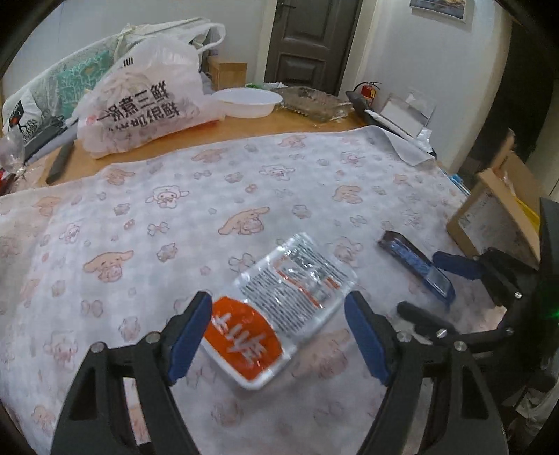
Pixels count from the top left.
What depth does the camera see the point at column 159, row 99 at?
0.200 meters
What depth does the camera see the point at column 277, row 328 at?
0.133 meters
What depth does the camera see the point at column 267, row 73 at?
1.497 meters
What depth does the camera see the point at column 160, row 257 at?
0.157 meters
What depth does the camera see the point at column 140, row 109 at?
0.199 meters
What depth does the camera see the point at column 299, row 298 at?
0.152 meters
